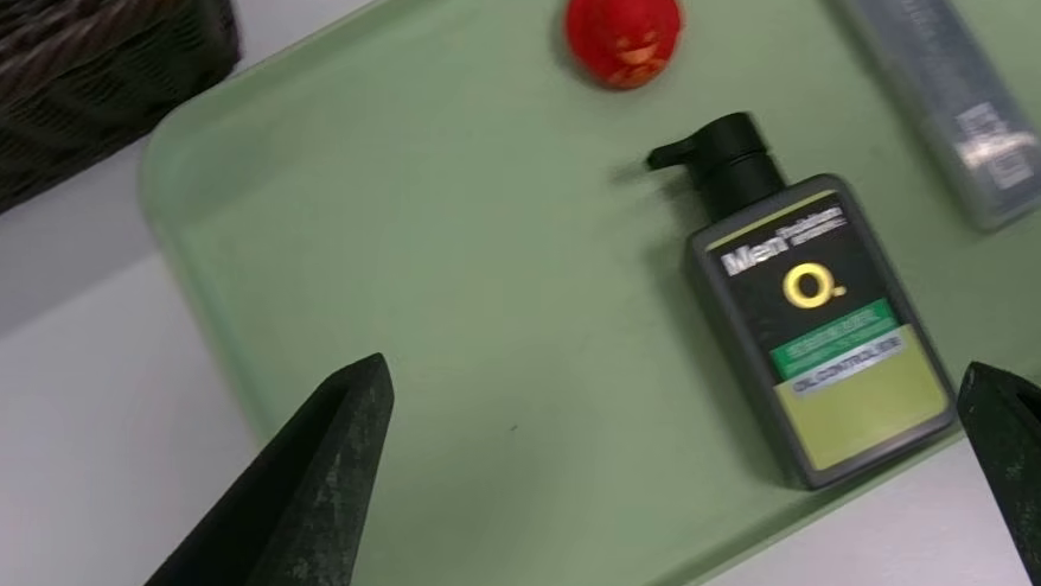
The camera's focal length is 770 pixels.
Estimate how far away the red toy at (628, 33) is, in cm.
30.4
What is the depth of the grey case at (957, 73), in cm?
29.4
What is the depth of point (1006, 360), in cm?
30.0
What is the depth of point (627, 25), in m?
0.280
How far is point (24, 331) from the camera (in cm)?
31.5
